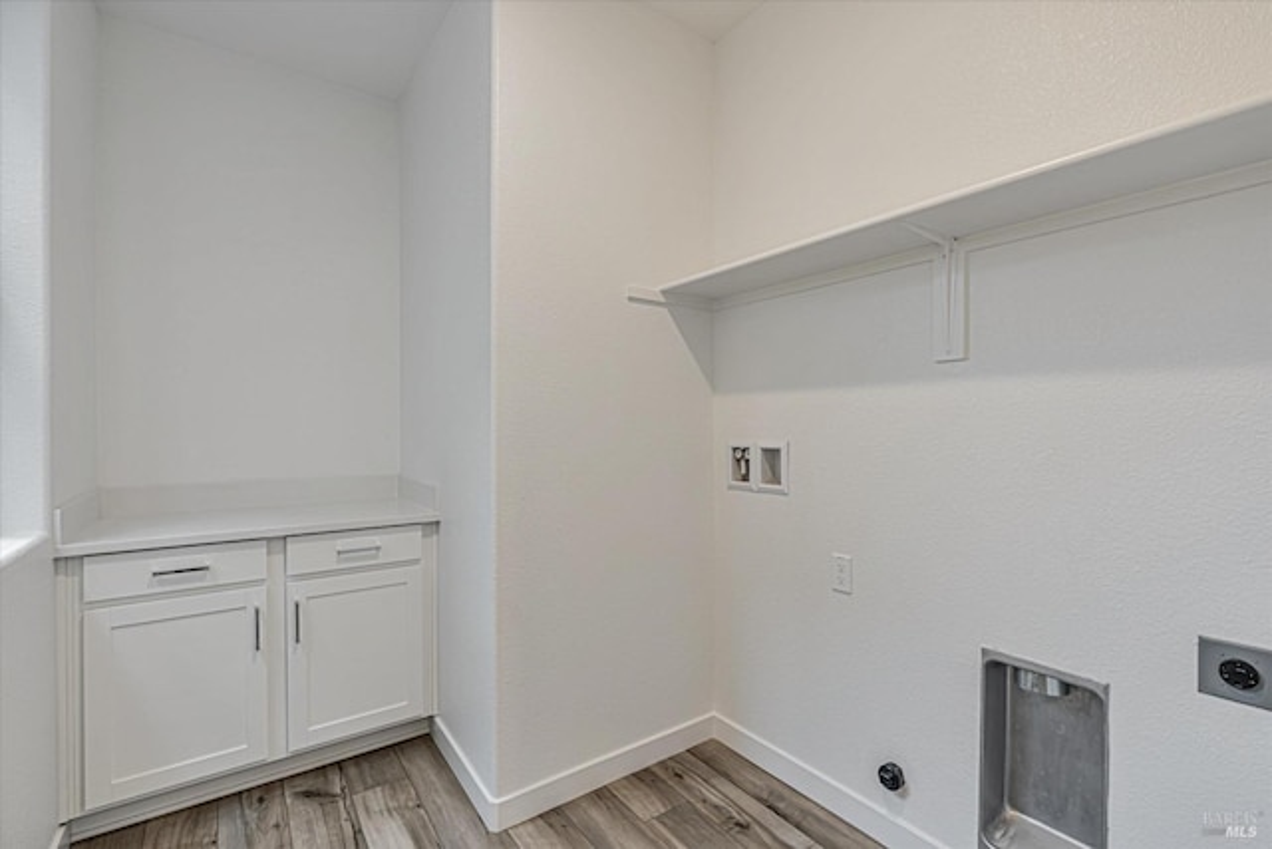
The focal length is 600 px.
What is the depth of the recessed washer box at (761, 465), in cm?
214.5
